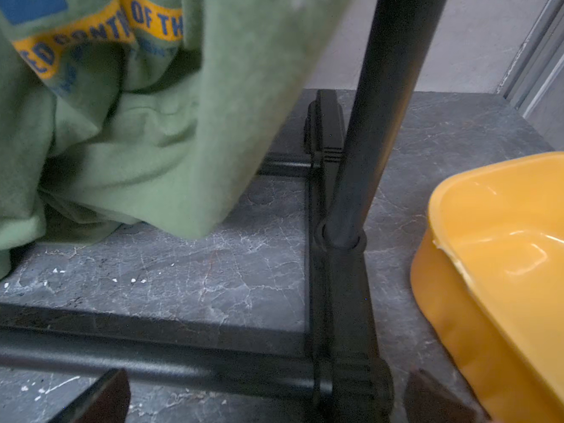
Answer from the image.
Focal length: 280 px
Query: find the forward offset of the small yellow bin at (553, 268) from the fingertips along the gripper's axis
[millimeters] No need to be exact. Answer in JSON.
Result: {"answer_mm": 110}
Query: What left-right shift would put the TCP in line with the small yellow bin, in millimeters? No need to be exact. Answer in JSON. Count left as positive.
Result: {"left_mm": -204}
